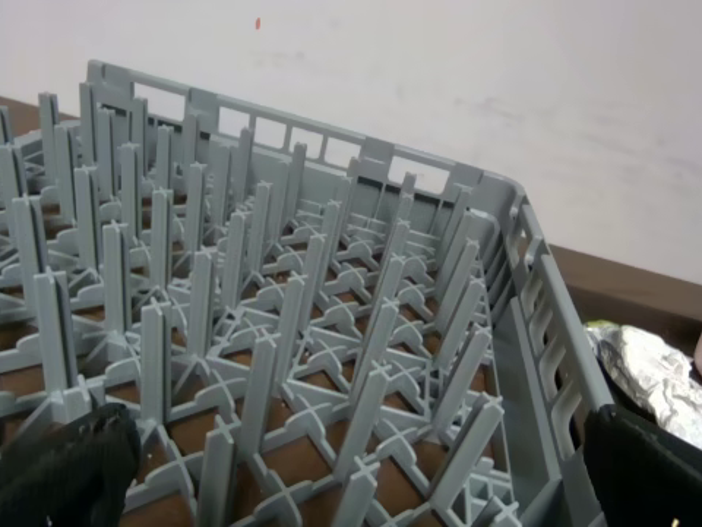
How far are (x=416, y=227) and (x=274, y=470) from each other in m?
0.332

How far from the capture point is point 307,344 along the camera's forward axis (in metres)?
0.334

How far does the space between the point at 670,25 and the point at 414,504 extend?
21.28 inches

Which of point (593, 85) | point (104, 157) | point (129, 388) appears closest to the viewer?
point (129, 388)

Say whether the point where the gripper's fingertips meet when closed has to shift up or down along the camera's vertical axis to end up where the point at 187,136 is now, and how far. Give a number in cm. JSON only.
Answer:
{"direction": "up", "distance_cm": 15.8}

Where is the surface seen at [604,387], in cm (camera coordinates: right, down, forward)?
(12.5, 6.1, 23.1)

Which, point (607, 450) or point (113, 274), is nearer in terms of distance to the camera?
point (607, 450)

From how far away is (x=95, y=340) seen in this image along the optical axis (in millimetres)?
299

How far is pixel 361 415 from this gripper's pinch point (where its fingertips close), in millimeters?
148

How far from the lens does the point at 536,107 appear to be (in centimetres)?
55.0

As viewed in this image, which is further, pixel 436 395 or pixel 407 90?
pixel 407 90

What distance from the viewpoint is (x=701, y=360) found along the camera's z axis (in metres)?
0.429

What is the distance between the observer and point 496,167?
59.0 centimetres

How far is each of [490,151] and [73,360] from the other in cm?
49.5

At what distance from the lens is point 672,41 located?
49.9 centimetres

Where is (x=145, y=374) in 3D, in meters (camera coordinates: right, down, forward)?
(-0.104, 0.056, 0.241)

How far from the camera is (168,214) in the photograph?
32.0cm

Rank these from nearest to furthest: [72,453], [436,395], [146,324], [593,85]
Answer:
1. [72,453]
2. [146,324]
3. [436,395]
4. [593,85]

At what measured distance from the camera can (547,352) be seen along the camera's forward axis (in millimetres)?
289

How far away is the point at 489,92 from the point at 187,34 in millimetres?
361

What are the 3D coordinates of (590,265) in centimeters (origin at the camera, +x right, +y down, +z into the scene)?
(29.8, 0.3, 58.7)

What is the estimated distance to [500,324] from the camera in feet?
1.244

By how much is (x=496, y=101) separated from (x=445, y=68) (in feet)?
0.236

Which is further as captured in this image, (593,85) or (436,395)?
(593,85)

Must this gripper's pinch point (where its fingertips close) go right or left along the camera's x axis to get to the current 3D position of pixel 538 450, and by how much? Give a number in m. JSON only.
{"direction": "right", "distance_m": 0.102}

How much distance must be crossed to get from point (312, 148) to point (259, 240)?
0.532 ft

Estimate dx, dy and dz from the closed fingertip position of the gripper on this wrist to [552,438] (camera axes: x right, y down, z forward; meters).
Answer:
(0.108, 0.060, 0.158)
